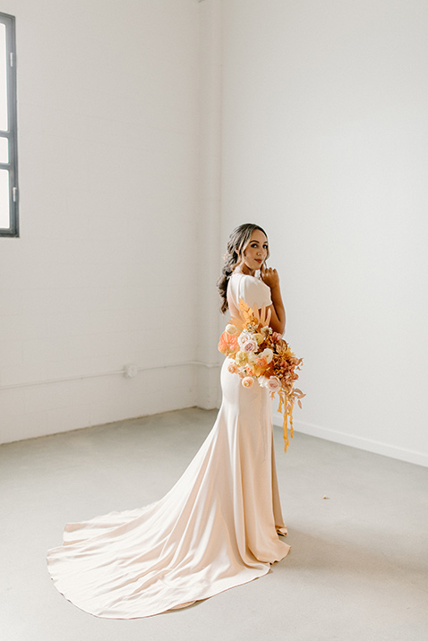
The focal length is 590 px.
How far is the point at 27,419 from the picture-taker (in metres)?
5.27

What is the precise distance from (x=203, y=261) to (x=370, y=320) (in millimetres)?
2088

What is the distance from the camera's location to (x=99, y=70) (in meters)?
5.50

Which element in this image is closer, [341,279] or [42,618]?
[42,618]

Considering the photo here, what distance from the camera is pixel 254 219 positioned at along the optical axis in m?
5.99

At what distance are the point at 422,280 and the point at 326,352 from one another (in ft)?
3.68

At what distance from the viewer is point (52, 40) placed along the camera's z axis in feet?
16.9

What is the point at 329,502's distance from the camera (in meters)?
3.99

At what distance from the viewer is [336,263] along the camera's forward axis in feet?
17.4

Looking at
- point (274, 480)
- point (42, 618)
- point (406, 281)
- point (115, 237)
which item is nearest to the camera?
point (42, 618)

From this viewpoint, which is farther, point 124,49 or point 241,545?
point 124,49

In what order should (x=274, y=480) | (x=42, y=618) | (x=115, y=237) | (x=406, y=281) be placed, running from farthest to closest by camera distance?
(x=115, y=237) > (x=406, y=281) > (x=274, y=480) > (x=42, y=618)

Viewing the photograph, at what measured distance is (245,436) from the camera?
3.13m

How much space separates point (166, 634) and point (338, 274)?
353cm

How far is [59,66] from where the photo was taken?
206 inches

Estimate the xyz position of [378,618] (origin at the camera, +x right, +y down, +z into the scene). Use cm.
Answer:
(73, 133, 265)

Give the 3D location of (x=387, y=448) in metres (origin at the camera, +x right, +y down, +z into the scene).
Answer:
(1.46, 1.08, 5.01)

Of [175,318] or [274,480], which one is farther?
[175,318]

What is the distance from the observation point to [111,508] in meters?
3.81

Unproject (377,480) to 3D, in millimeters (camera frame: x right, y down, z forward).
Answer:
(1221, 1194, 4432)

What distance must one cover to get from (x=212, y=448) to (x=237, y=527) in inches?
16.5

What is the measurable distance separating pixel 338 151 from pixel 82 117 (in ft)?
7.66

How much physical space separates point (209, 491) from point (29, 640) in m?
1.06
